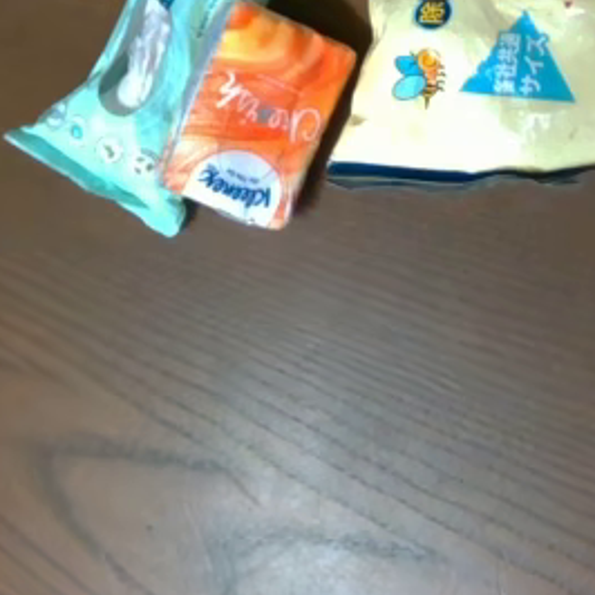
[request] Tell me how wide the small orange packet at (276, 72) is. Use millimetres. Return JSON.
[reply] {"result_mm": 49}
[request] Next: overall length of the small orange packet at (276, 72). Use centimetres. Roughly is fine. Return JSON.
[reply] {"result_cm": 7}
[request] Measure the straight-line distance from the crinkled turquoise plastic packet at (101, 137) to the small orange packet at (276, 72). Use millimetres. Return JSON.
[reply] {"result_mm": 77}
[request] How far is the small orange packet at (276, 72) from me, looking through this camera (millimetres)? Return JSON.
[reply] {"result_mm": 257}
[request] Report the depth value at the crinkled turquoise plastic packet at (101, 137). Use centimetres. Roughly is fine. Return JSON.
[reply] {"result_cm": 29}
